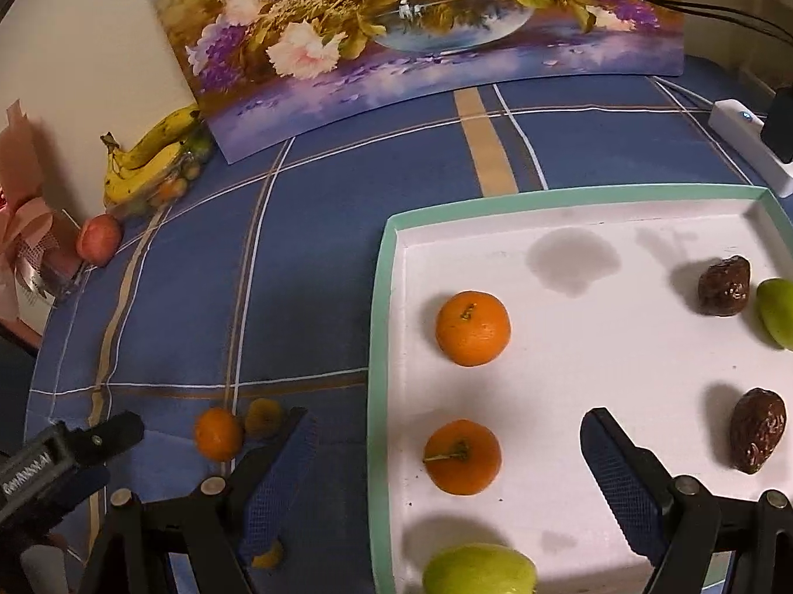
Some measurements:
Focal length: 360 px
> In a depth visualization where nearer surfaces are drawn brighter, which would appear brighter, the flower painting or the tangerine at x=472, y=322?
the tangerine
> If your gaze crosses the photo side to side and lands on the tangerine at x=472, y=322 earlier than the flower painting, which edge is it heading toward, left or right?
left
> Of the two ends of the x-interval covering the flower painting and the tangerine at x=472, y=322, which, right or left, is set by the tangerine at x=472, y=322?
right
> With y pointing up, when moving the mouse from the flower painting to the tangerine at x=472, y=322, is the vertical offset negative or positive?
negative
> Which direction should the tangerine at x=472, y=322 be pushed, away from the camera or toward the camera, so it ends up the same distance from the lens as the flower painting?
away from the camera
